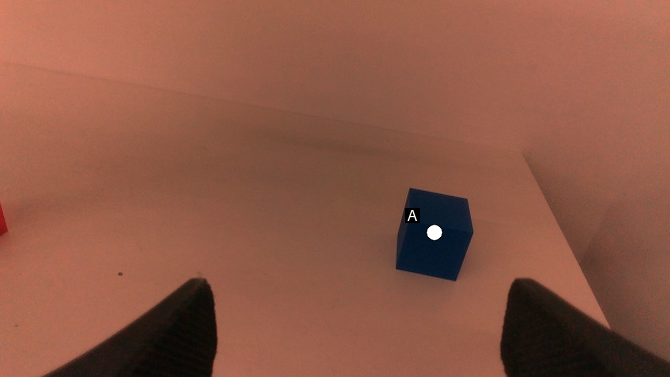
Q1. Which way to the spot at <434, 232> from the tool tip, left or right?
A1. Right

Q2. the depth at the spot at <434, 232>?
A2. 35.8 cm

